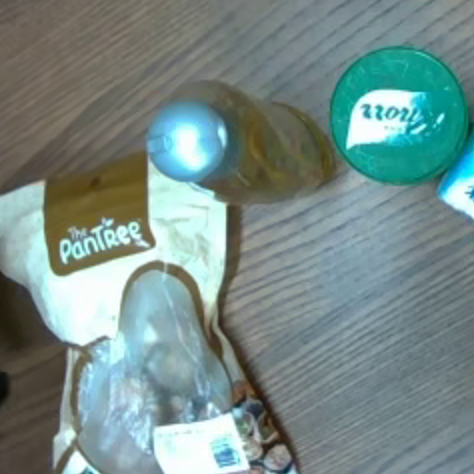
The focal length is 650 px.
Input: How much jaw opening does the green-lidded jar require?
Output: 6.3 centimeters
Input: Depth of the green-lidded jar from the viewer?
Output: 29.9 centimeters
